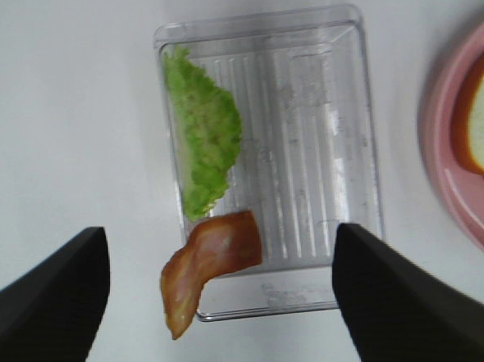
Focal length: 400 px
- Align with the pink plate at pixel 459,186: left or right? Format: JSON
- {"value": "right"}
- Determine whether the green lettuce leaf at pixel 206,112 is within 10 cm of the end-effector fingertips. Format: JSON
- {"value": false}
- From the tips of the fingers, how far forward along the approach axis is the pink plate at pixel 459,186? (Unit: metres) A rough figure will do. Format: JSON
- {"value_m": 0.17}
